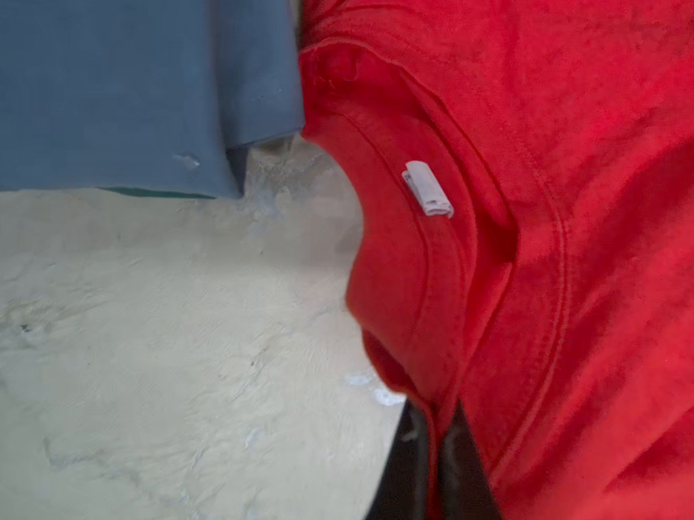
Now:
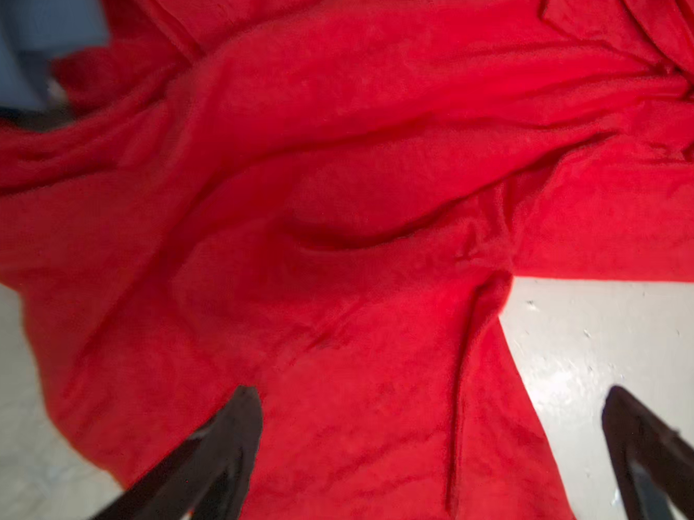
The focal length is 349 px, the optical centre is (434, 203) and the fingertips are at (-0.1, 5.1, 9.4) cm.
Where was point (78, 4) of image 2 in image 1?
[284, 91]
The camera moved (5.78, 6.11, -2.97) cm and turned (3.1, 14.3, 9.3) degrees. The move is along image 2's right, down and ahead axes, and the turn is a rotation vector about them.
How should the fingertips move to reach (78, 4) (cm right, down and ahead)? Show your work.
In image 1: (284, 91)
Lens distortion: small
Without the rotation = (284, 91) rotated by (-3.1, -14.3, -9.3) degrees = (151, 132)
Parallax in y = 132 − 4 = 128 px
Pixels from centre = 132 − 203 = -71 px
Depth = (focal length × move down − pixels from centre × move ahead) ÷ parallax = (349 × 6.11 − (-71) × (-2.97)) ÷ 128 = (2132.39 − 210.87) ÷ 128 = 1921.52 ÷ 128 = 15.0 cm
Right of the camera ≈ -15.3 cm
Down from the camera ≈ -8.0 cm
From the fingertips = (right, down, depth) − fingertips = (-15.3, -8.0, 15.0) − (-0.1, 5.1, 9.4) = (-15.2, -13.1, 5.6) cm
If I closed now, would that point be between the fingertips? no
